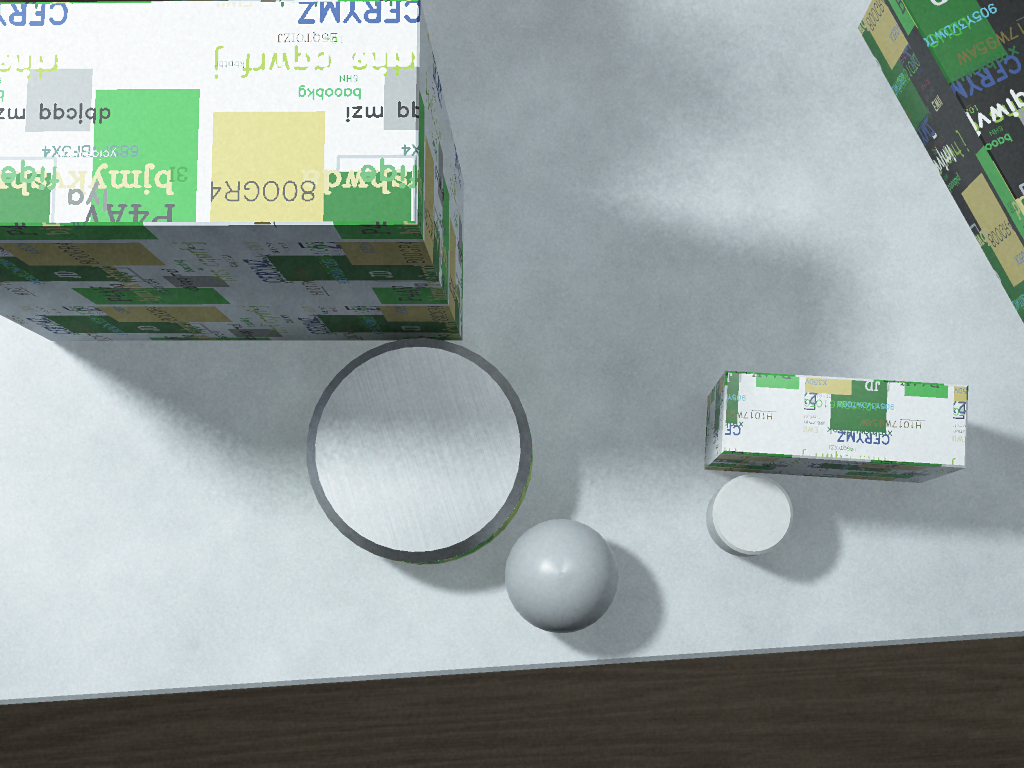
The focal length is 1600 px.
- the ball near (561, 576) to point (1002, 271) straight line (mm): 213
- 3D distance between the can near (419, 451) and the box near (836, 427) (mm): 153
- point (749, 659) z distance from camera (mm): 1451
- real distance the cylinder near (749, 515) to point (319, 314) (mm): 175
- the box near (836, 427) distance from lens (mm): 556
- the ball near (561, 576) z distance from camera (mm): 581
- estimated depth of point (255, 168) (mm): 445
